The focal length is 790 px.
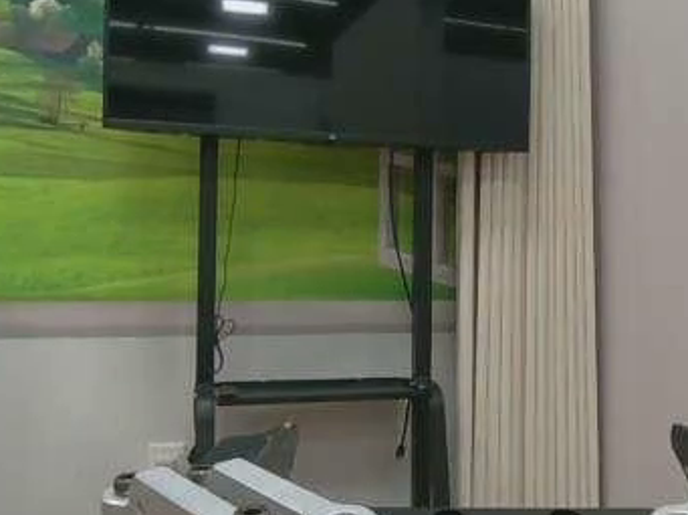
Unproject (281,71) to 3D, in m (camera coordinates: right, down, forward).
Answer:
(-0.133, -0.411, 1.784)

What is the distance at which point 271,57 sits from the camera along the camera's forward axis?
1.781 m

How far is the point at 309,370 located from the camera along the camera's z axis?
6.701 ft

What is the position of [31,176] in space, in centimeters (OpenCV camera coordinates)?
(-72.1, -18.8, 195.0)

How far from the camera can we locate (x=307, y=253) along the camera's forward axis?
2.041 meters

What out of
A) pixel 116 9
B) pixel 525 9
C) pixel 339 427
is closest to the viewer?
pixel 116 9

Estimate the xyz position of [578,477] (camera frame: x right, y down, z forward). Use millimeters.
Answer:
(610, 575, 1990)

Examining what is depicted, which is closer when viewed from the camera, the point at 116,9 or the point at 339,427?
the point at 116,9

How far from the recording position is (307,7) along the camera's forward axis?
1.795m

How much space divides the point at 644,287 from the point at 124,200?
127.0cm

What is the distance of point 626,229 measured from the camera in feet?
6.253

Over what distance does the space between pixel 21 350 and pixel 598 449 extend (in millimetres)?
1441

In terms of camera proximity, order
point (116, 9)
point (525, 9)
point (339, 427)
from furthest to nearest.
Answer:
point (339, 427) → point (525, 9) → point (116, 9)

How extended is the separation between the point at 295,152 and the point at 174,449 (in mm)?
787

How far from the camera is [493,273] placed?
196.9 cm

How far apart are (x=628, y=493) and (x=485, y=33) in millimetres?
1193

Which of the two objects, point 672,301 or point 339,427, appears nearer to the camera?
point 672,301

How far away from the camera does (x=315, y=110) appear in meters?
1.800

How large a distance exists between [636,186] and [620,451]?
2.208ft

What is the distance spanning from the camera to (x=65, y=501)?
195.9 centimetres

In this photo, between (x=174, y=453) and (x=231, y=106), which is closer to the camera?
(x=231, y=106)

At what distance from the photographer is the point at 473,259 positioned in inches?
77.79

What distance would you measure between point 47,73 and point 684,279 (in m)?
1.549
